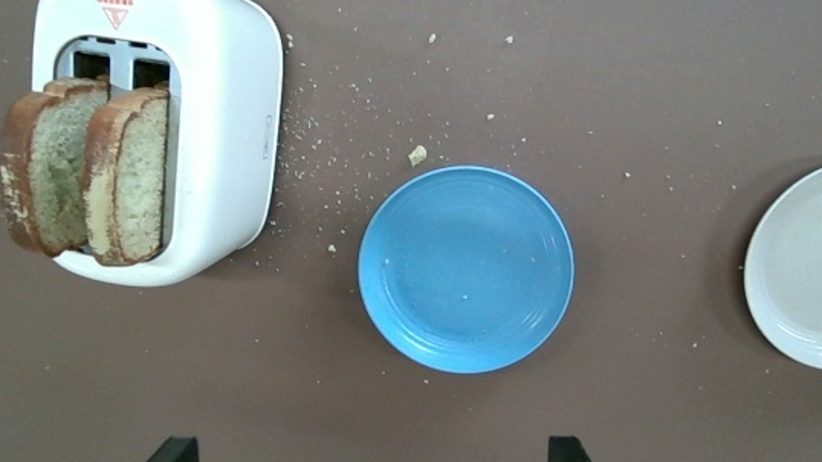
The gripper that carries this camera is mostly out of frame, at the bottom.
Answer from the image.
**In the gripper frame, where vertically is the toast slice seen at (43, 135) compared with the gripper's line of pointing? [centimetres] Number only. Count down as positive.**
-9.9

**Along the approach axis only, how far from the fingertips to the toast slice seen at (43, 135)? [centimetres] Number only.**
18.8

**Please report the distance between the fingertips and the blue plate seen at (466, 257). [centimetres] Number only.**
40.4

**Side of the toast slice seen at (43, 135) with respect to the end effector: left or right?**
left

